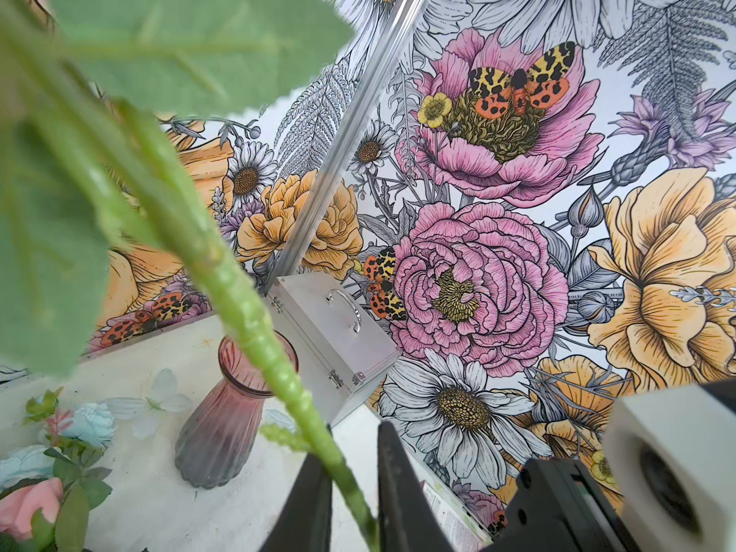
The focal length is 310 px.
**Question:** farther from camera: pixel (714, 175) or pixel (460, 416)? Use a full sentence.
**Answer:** As for pixel (714, 175) and pixel (460, 416), the farther away is pixel (460, 416).

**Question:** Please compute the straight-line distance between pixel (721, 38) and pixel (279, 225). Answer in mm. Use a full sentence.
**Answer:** Pixel (721, 38) and pixel (279, 225) sit about 756 mm from each other.

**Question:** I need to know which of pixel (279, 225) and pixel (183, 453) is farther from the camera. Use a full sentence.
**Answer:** Of pixel (279, 225) and pixel (183, 453), the one sitting further away is pixel (279, 225).

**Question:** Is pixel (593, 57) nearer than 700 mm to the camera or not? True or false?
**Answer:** true

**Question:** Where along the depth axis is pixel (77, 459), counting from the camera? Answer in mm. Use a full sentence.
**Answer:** The range from the camera to pixel (77, 459) is 359 mm.

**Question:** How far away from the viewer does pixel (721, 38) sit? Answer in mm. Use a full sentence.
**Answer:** Relative to the camera, pixel (721, 38) sits at a depth of 415 mm.

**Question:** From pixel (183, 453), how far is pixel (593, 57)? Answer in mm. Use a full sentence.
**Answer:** The real-world distance between pixel (183, 453) and pixel (593, 57) is approximately 803 mm.

